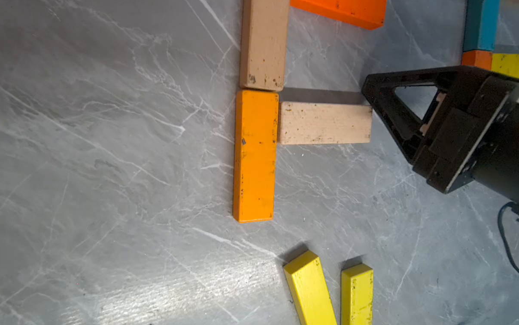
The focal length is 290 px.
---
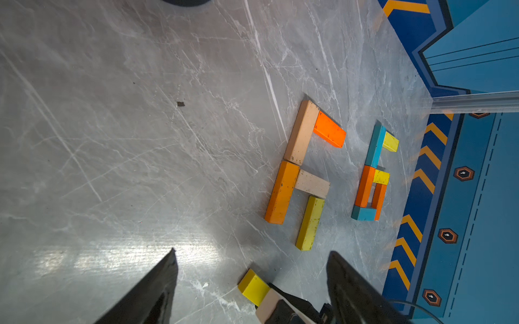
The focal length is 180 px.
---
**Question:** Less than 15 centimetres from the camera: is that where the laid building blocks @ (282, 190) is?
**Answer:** No

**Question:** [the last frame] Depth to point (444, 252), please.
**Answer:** 60.8 centimetres

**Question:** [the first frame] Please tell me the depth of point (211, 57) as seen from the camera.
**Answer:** 19.9 centimetres

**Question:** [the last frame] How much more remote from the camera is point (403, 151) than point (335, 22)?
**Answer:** 25.0 centimetres

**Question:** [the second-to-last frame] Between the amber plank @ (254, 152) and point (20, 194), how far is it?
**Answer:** 14.0 centimetres

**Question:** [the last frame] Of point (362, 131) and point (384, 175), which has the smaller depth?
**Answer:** Point (362, 131)

